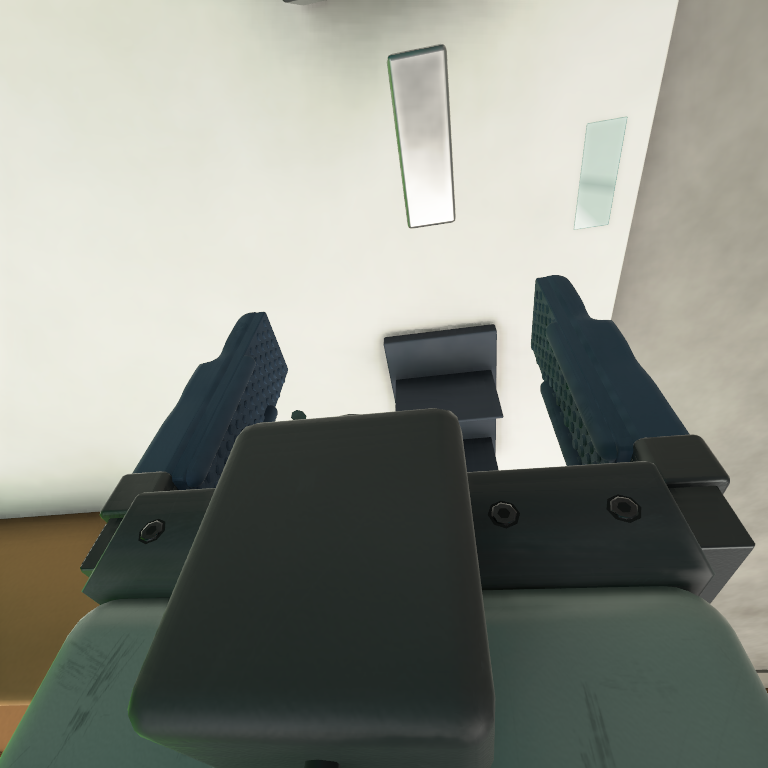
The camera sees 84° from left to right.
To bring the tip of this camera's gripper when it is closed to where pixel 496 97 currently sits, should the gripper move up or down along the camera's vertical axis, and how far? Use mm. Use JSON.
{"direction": "up", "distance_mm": 160}

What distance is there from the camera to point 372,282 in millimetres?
352

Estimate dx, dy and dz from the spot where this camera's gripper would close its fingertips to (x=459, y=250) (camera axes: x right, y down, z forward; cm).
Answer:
(5.3, -8.4, 17.6)

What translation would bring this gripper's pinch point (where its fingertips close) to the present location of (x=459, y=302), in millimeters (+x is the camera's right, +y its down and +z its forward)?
(59, -49, 205)

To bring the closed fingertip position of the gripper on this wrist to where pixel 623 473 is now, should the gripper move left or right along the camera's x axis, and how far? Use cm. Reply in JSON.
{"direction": "right", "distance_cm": 3.3}

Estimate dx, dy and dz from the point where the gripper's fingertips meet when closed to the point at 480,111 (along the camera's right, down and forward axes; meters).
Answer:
(0.056, -0.154, 0.115)

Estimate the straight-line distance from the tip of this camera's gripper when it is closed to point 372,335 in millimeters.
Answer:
232

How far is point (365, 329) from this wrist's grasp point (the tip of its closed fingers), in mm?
229

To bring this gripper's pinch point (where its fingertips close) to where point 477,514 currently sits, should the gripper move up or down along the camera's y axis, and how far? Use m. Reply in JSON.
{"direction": "down", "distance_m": 0.042}

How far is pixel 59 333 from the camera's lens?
395mm

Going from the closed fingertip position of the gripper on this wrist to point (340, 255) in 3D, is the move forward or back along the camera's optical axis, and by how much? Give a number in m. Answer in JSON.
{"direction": "forward", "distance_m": 0.181}

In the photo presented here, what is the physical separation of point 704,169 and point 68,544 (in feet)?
2.590

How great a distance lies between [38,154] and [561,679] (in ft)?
1.342

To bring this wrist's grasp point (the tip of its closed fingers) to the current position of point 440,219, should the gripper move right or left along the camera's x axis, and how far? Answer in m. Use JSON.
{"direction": "right", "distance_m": 0.022}

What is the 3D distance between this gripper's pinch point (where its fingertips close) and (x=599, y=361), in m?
0.072

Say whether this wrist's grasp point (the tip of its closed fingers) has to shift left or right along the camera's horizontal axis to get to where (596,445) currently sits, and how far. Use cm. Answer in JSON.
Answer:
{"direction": "right", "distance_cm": 3.9}

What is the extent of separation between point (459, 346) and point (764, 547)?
0.676 metres

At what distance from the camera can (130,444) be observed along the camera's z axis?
49.6 cm

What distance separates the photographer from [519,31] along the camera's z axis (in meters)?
0.246

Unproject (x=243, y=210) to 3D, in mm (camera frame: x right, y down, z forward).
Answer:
(-105, -130, 317)
